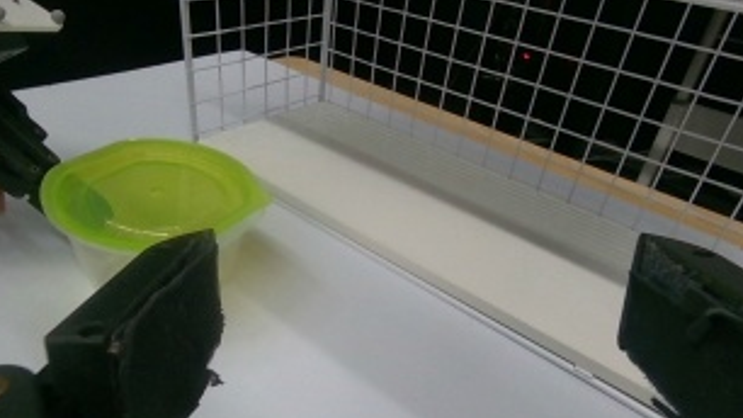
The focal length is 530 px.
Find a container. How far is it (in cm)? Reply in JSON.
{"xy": [151, 202], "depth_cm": 30.5}
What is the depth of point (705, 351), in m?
0.076
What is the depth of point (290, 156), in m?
0.426
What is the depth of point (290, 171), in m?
0.406
